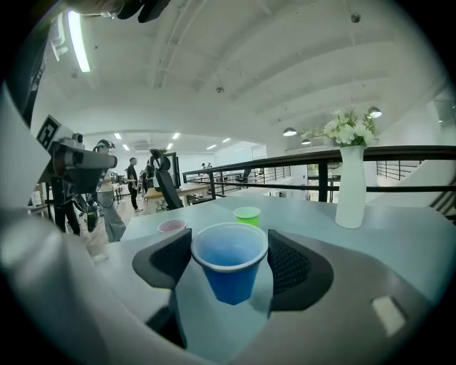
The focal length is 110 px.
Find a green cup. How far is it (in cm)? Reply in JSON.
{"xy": [246, 214], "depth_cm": 27.6}
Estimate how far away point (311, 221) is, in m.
0.31
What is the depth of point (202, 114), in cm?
306.5
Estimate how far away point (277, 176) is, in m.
5.98
